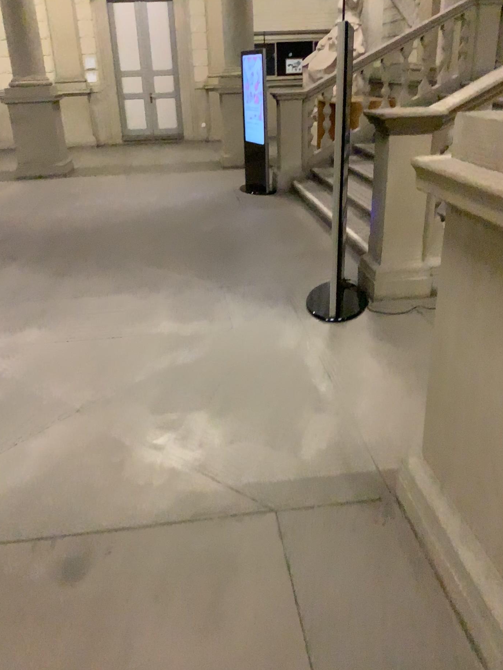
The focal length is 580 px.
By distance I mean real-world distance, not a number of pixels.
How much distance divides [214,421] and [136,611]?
3.64ft

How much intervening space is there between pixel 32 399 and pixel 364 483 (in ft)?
5.95

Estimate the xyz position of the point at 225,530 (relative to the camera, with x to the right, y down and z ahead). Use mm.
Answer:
(-96, 731, 2178)

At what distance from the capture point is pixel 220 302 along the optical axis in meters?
4.29

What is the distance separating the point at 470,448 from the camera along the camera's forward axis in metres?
1.76

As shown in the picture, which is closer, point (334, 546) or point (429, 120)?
point (334, 546)

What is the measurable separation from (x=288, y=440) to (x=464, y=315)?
1.23 meters

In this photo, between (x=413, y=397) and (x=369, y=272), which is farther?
(x=369, y=272)

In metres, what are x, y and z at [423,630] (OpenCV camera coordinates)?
(0.52, 0.89, 1.76)

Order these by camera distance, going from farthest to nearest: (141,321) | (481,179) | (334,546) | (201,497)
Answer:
(141,321) > (201,497) > (334,546) > (481,179)

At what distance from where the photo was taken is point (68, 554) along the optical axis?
2.10 metres

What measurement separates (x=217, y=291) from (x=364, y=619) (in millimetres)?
3010

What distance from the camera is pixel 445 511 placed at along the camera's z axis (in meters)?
1.91

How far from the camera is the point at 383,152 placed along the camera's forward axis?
12.8 feet

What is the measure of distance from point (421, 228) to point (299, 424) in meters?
2.07

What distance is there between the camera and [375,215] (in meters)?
4.05

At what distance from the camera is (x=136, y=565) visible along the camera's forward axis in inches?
80.3

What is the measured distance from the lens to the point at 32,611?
1886 mm

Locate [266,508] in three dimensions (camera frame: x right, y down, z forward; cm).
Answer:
(6, 68, 227)

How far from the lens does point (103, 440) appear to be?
274cm

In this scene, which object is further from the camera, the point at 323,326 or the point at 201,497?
the point at 323,326

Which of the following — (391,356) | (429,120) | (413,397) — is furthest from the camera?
(429,120)

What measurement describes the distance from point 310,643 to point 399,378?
170 cm
